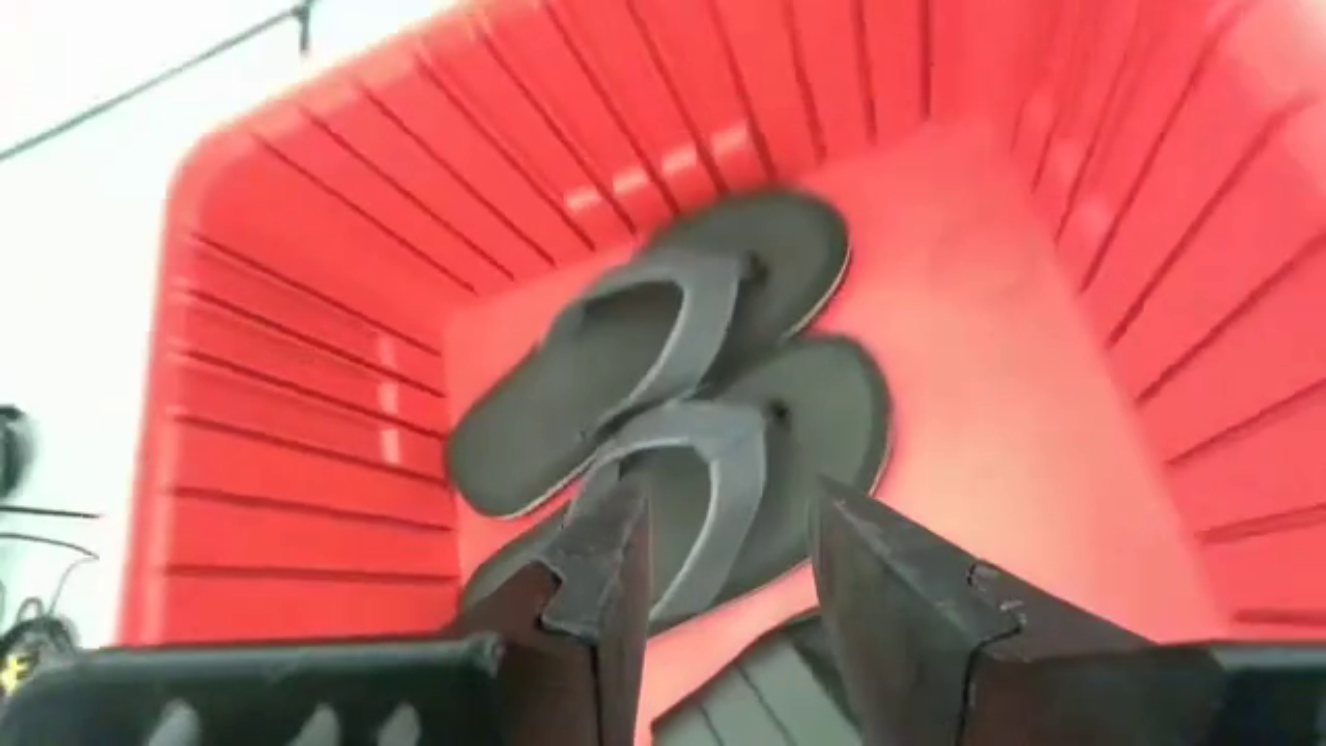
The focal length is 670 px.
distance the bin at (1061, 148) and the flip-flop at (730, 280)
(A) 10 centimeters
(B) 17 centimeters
(B) 17 centimeters
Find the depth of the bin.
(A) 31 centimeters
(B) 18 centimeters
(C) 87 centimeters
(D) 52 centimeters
(A) 31 centimeters
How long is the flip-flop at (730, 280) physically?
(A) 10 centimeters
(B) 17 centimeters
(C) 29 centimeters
(C) 29 centimeters
